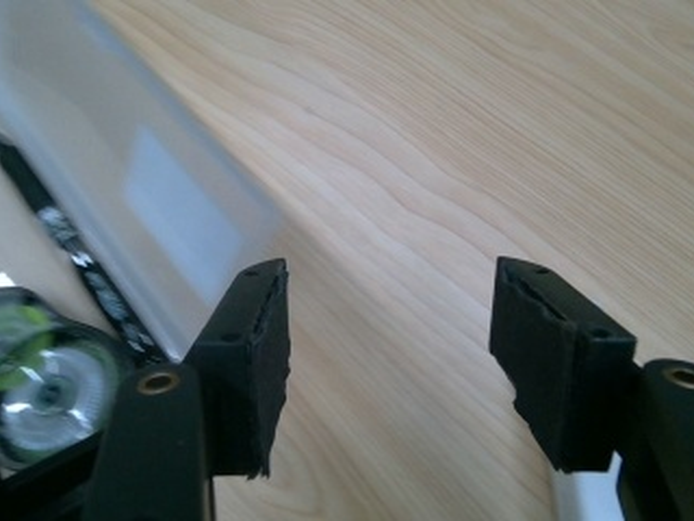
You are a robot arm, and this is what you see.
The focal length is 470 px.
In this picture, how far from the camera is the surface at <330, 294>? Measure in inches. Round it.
7
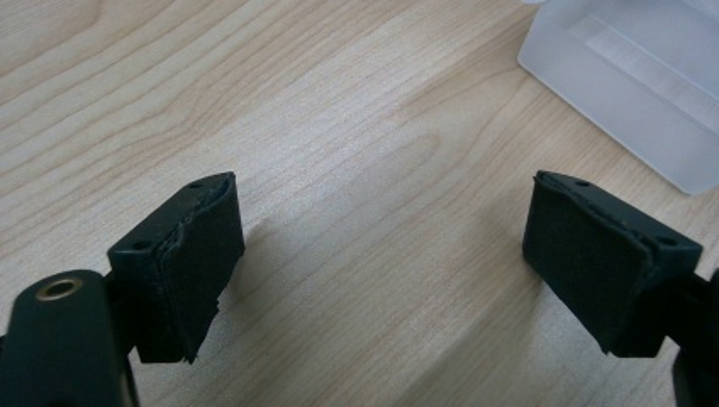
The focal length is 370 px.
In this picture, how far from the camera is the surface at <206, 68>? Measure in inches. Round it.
5
